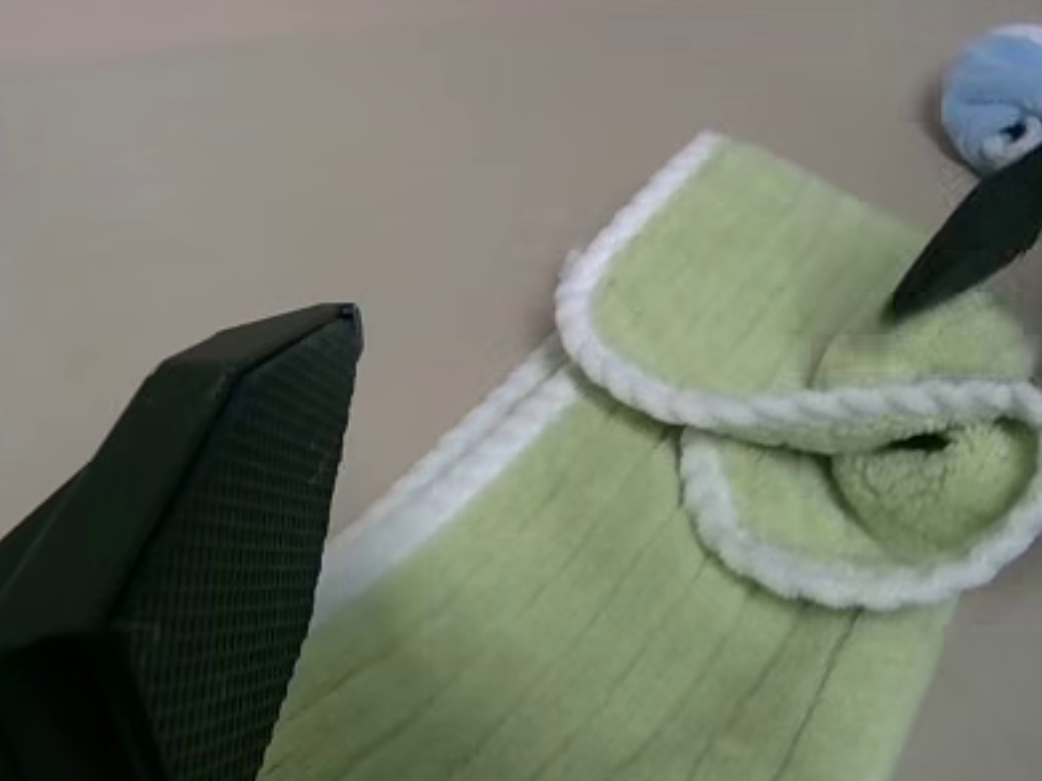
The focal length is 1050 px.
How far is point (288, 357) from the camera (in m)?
0.08
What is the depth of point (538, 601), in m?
0.21
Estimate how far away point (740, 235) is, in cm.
32.3
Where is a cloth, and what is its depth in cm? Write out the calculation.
Position in the image: (588, 662)
Edges: (414, 470), (903, 745)
Size in pixels = sqrt((903 - 414)**2 + (745 - 470)**2) = 561 px
Actual size ~ 11.5 cm
Depth = focal length * actual size / size in pixels = 1050 * 11.5 / 561 = 21.5 cm
